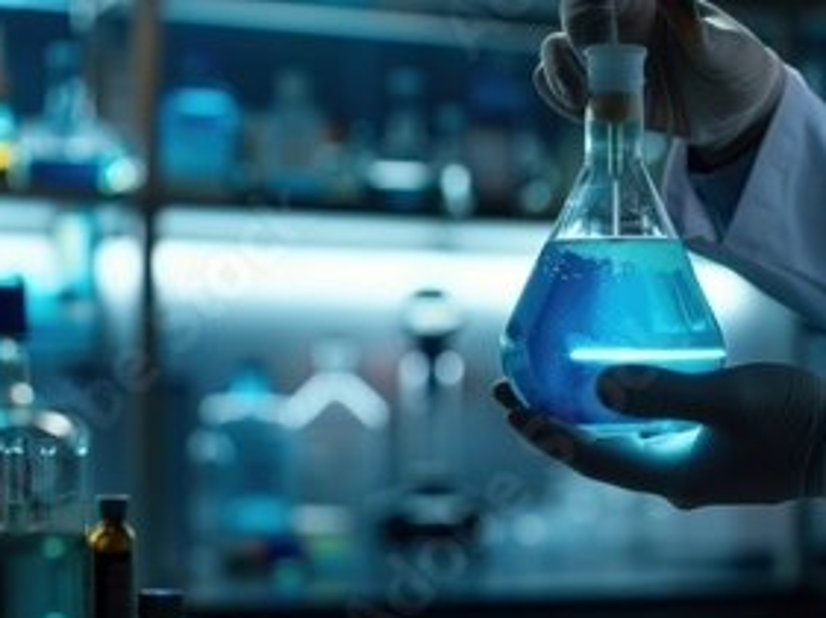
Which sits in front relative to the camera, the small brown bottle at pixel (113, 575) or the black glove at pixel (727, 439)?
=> the black glove
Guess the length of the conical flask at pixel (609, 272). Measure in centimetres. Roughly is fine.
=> 18 centimetres
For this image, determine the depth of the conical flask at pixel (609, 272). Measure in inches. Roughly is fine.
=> 54 inches
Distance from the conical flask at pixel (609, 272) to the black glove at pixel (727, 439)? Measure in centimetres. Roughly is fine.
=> 9 centimetres
